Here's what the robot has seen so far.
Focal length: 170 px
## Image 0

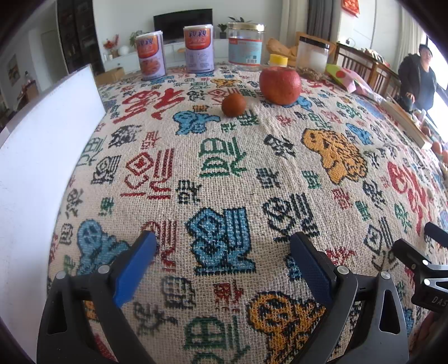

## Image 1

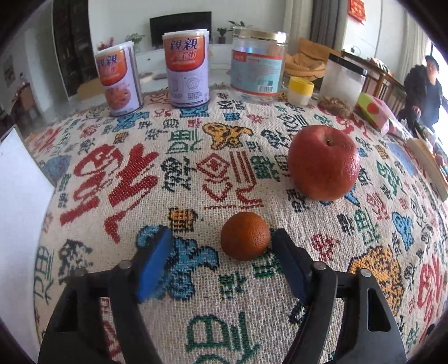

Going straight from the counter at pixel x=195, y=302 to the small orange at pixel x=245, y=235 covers 5 cm.
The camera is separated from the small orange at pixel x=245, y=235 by 9 cm.
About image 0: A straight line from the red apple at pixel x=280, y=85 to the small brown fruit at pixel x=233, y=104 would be 8 cm long.
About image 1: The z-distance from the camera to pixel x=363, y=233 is 12 cm.
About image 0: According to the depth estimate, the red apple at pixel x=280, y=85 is 20 cm from the camera.
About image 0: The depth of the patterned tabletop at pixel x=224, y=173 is 15 cm.
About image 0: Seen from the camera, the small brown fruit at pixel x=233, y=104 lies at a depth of 19 cm.
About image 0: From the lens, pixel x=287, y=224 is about 12 cm away.
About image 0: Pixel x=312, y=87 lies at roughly 31 cm from the camera.
